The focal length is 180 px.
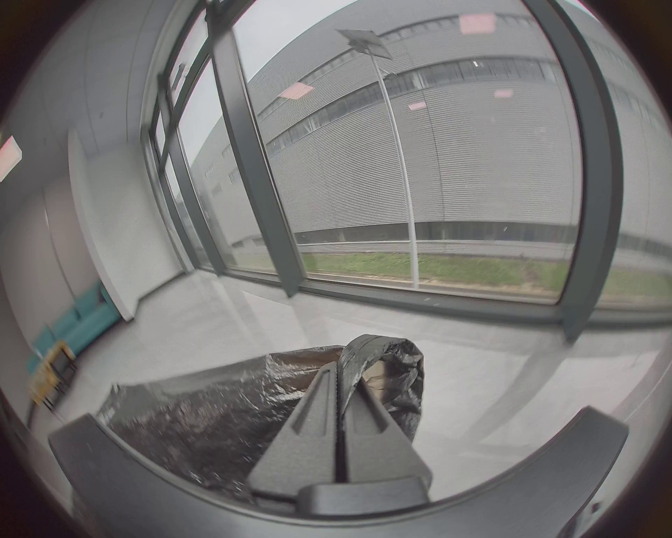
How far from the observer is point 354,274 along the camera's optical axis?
101.1 centimetres

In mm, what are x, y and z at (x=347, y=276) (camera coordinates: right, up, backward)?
(68, -37, -1046)

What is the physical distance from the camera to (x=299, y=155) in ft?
2.627

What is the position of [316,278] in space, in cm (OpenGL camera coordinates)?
(-12.5, -5.5, -119.8)

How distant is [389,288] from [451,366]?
0.483 m

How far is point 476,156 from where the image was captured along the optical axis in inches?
17.79

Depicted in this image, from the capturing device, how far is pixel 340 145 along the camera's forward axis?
2.211ft

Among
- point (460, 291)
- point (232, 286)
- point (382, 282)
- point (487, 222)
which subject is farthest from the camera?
point (232, 286)

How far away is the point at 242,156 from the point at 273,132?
0.211 meters

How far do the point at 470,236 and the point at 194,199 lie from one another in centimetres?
248.2

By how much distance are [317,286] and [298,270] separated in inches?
7.27

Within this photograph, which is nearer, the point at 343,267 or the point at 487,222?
the point at 487,222

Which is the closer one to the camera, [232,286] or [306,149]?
[306,149]

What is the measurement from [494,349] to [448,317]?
9.48 inches

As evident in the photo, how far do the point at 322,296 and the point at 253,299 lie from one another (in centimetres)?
58.7

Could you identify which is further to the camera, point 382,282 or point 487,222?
point 382,282

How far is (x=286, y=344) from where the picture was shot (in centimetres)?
81.2

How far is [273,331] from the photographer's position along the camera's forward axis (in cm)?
92.4

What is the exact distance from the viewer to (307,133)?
2.341 ft

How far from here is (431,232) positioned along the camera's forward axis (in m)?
0.664

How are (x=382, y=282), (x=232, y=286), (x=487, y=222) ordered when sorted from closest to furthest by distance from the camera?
1. (x=487, y=222)
2. (x=382, y=282)
3. (x=232, y=286)

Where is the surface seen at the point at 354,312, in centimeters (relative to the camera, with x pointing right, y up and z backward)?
(9.7, -21.2, -90.4)

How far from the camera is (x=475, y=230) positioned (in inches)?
21.91
